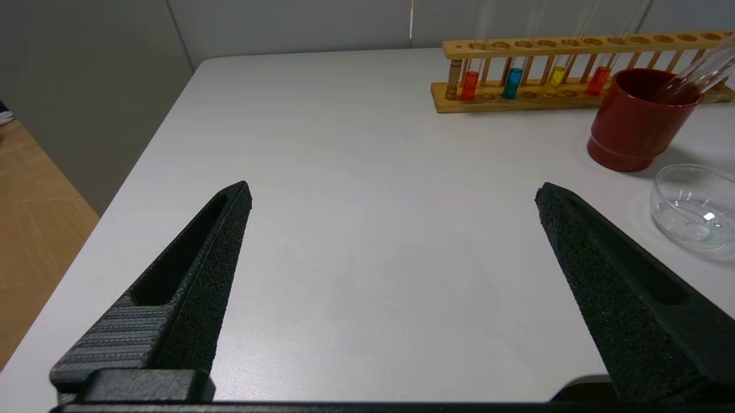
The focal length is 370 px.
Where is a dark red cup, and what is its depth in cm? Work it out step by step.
Position in the image: (636, 125)
Opposite edges: (612, 168), (666, 72)
Size in pixels = √((666 − 612)² + (168 − 72)²) = 110 px
Physical size ≈ 11.6 cm
Depth = focal length × physical size ÷ size in pixels = 370 × 11.6 ÷ 110 = 39.0 cm
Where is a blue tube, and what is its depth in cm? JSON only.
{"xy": [517, 72], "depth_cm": 49.8}
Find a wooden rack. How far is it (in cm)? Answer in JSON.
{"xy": [501, 49], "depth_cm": 45.3}
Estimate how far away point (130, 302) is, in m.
0.076
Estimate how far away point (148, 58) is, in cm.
68.9
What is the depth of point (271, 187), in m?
0.421
